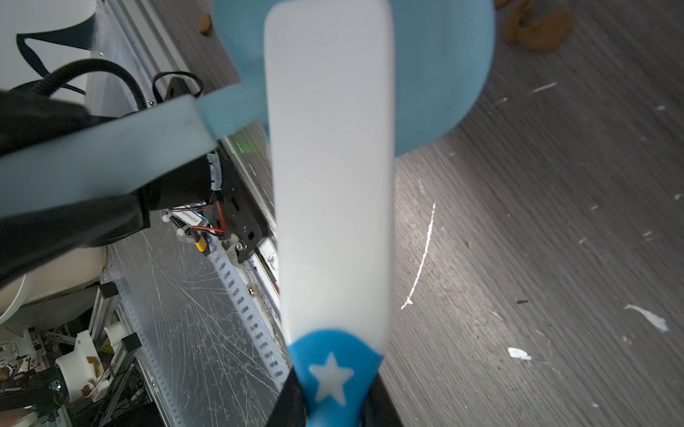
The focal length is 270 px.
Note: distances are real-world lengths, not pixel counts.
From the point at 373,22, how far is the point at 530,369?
0.189 meters

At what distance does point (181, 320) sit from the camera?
406 millimetres

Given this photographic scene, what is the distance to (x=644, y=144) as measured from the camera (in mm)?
120

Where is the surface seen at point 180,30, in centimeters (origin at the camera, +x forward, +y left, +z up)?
(28.4, 16.8, 17.7)

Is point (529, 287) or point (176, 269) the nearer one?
point (529, 287)

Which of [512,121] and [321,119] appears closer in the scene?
[321,119]

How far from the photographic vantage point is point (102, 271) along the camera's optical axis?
58.3 centimetres

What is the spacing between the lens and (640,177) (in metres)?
0.122

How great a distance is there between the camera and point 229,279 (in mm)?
312

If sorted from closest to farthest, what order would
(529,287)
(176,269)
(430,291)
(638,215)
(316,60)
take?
(316,60) < (638,215) < (529,287) < (430,291) < (176,269)

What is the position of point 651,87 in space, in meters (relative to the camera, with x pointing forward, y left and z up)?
(0.116, -0.129, 0.049)

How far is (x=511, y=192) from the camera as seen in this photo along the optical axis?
5.89 inches

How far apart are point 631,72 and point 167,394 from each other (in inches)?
28.11

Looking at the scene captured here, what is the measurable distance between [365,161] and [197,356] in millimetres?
448

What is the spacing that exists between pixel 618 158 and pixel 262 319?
11.69 inches

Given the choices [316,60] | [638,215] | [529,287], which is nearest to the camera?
[316,60]

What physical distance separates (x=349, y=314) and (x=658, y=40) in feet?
0.523

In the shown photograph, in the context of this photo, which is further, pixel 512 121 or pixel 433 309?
pixel 433 309

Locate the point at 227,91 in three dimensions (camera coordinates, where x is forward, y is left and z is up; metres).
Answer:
(0.088, 0.037, 0.037)

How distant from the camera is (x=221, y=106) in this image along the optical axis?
0.285 ft

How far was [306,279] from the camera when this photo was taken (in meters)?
0.077

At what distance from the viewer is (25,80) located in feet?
1.302

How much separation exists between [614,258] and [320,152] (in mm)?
152
